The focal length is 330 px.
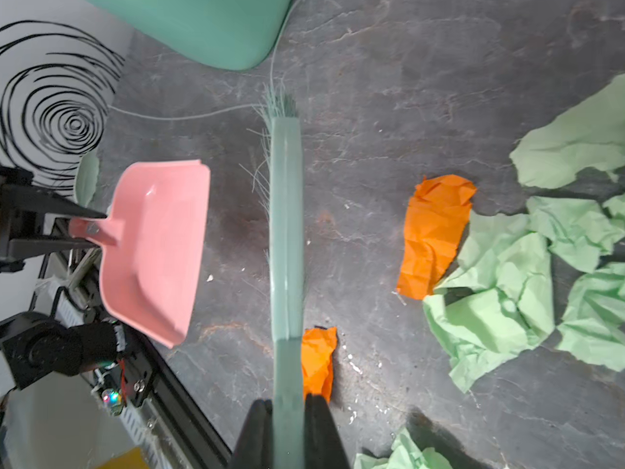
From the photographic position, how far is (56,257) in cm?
61.6

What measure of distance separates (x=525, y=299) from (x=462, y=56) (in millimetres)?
185

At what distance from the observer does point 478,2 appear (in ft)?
0.90

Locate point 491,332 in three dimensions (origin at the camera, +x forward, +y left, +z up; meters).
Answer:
(0.245, -0.126, -0.065)

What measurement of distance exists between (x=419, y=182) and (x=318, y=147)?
10.8cm

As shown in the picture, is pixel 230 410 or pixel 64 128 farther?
pixel 64 128

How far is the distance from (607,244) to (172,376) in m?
0.46

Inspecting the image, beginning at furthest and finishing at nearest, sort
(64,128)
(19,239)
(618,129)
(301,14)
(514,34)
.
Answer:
(64,128)
(301,14)
(19,239)
(514,34)
(618,129)

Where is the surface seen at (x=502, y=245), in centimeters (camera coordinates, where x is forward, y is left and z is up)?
(25.2, -13.8, -0.7)

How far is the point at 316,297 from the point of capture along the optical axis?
32.9cm

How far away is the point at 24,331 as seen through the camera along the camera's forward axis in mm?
365

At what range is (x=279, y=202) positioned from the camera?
0.09 metres

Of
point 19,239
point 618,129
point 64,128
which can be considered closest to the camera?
point 618,129

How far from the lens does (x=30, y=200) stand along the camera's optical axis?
0.29 metres

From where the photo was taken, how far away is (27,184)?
1.064ft

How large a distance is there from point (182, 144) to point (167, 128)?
4.9cm

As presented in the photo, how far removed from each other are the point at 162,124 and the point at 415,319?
1.409ft

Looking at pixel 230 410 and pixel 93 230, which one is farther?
pixel 230 410

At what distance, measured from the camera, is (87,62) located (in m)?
0.55

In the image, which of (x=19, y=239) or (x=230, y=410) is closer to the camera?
(x=19, y=239)

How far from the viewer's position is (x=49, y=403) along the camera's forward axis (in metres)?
0.59

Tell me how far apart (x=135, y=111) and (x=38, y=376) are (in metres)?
0.38

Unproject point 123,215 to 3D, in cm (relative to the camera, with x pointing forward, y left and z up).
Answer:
(32.0, 19.6, 1.9)
